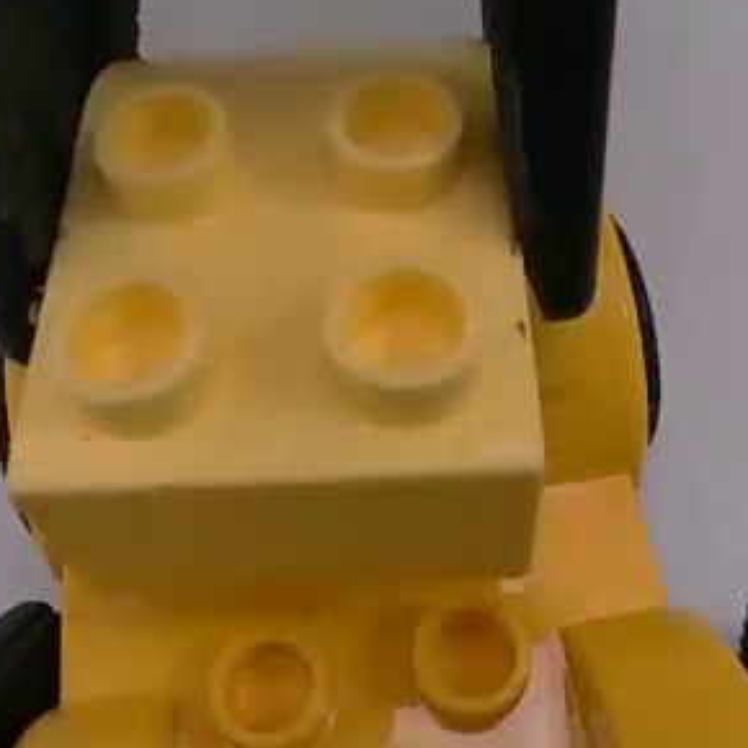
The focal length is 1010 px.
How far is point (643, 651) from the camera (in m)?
0.075
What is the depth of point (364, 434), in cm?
6.1
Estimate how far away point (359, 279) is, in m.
0.063
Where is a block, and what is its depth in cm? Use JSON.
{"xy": [285, 393], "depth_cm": 6.2}
